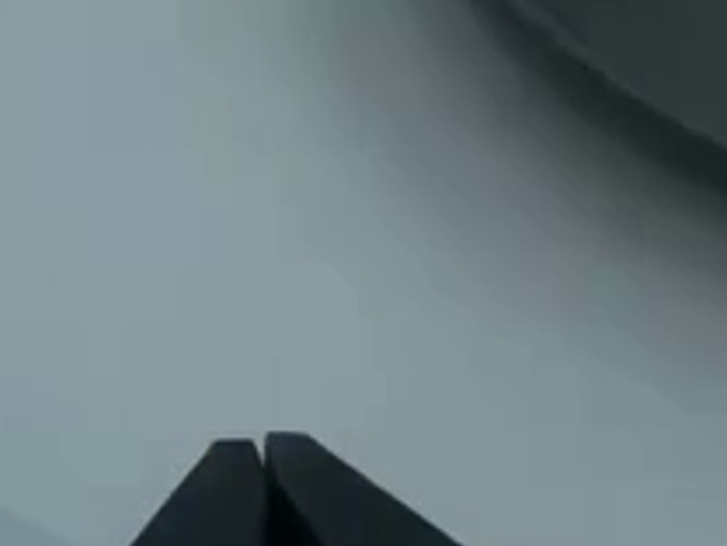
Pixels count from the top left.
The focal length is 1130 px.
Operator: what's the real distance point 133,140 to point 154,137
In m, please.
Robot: 0.004 meters
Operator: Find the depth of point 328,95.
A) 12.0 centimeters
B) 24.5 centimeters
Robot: B)
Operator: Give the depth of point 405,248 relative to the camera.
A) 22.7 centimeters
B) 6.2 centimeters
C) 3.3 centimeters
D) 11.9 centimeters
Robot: A)
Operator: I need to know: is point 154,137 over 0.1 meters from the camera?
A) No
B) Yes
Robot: B)
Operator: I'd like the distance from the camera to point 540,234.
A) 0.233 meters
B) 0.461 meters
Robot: A)
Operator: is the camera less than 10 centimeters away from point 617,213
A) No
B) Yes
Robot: A)
